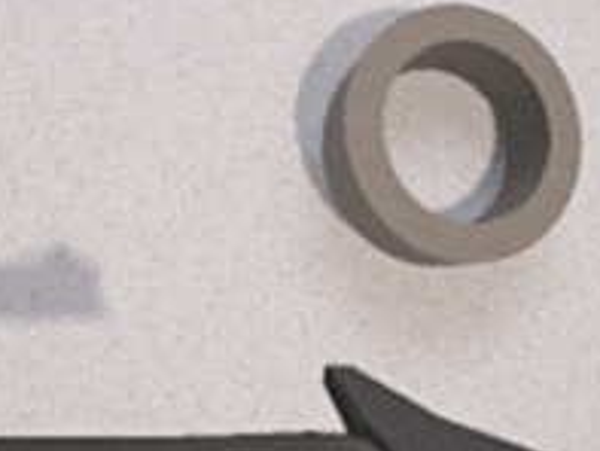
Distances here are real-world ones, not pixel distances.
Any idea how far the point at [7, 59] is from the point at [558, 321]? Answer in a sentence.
That's roughly 0.290m.
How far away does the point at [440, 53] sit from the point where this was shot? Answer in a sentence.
That's 0.346m.
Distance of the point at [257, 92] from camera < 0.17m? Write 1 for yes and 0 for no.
0
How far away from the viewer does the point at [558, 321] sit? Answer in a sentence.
That's 0.377m.
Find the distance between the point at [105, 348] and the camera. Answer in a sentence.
It's roughly 0.339m from the lens.
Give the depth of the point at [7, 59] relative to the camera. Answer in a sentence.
I'd say 0.341m.
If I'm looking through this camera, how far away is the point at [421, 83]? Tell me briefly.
Estimated at 0.374m.
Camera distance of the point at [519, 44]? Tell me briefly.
Close to 0.332m.
